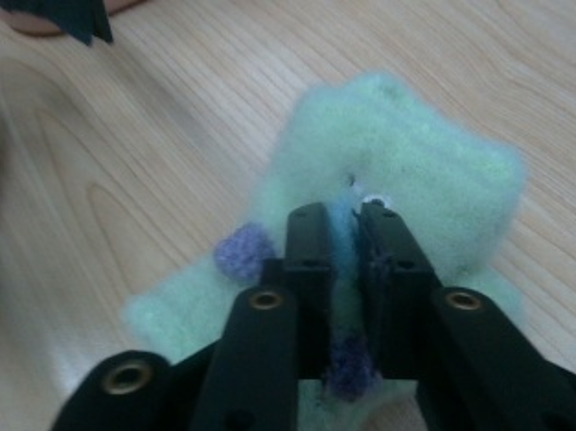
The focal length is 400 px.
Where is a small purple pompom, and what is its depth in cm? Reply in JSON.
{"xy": [243, 251], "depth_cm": 8.9}
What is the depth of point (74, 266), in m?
0.139
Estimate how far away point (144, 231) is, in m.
0.146
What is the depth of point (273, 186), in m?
0.099
